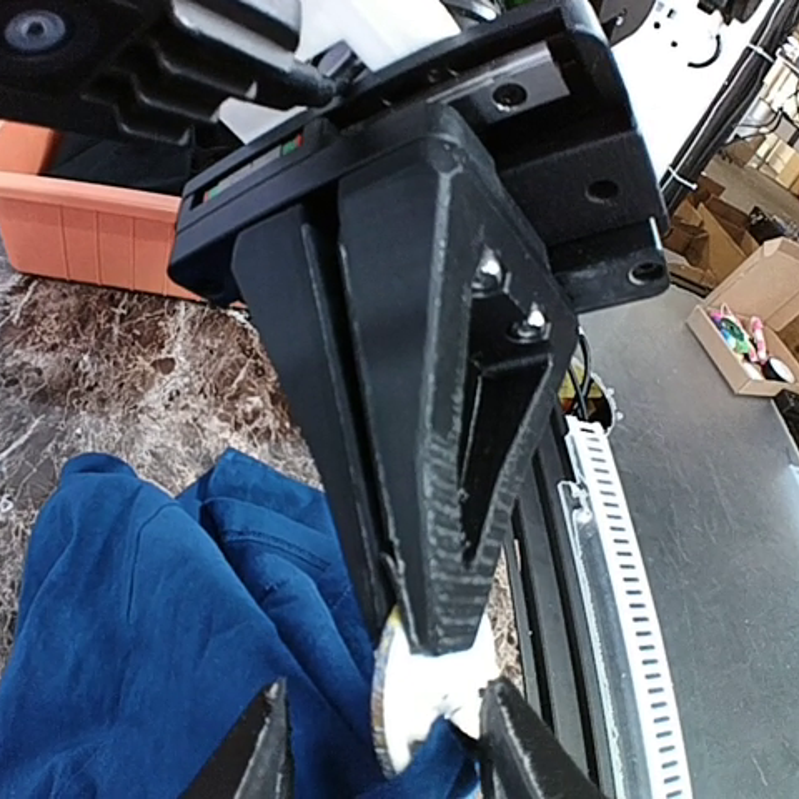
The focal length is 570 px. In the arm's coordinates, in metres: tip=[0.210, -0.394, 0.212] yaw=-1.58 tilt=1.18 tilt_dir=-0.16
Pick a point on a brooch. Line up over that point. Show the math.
Brooch: pixel (428, 696)
Going straight down, the gripper lands at: (387, 704)
Offset right in the image ≈ 0.004 m
Offset up in the image ≈ -0.001 m
Image right, in the arm's axes = (cos(yaw), sin(yaw)) = (cos(-1.58), sin(-1.58)) = (-0.009, -1.000)
Image up, in the arm's axes = (-sin(yaw), cos(yaw)) = (1.000, -0.009)
Move = offset right * image right + offset up * image up = 0.004 * (-0.009, -1.000) + (-0.001) * (1.000, -0.009) = (-0.001, -0.004) m
Target = tip + move = (0.210, -0.394) + (-0.001, -0.004) = (0.209, -0.398) m
Distance to move = sqrt((-0.001)^2 + (-0.004)^2) = 0.004 m
Already lined up (within 0.02 m)? 0.004 < 0.02, so yes
